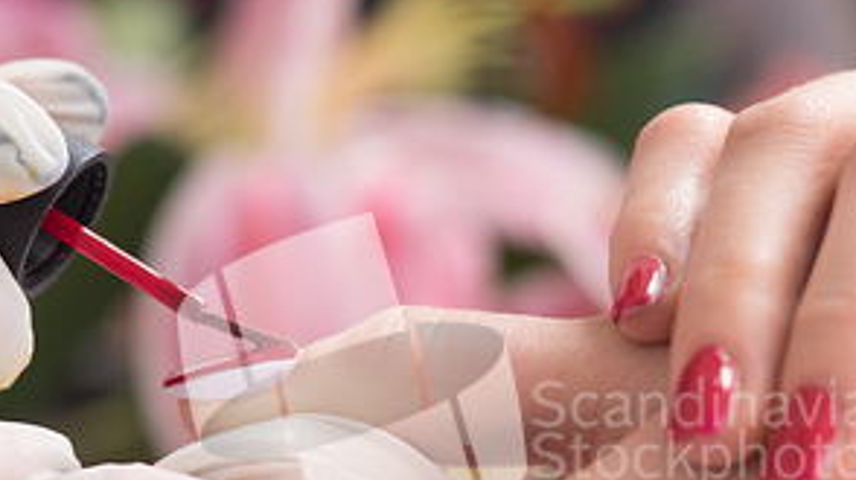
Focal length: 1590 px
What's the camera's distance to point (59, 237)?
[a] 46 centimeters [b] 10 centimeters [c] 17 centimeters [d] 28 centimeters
[c]
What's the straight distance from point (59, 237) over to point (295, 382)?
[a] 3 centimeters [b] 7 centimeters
[a]
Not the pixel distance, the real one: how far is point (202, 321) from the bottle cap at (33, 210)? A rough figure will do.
2 centimeters
